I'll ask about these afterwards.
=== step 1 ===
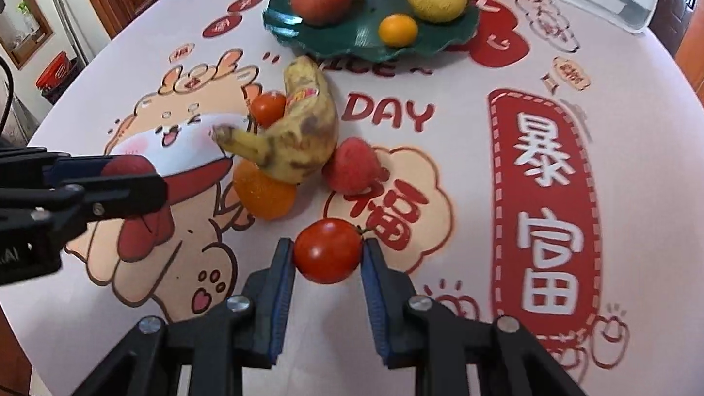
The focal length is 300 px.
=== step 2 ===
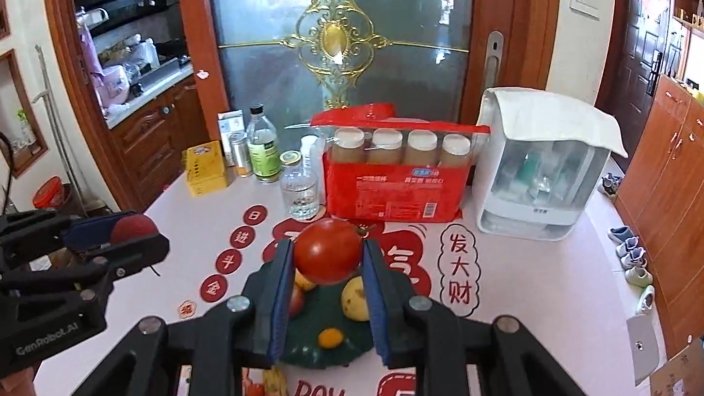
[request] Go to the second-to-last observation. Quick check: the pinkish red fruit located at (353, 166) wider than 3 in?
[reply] No
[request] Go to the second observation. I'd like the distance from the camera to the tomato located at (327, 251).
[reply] It's 4.1 in away.
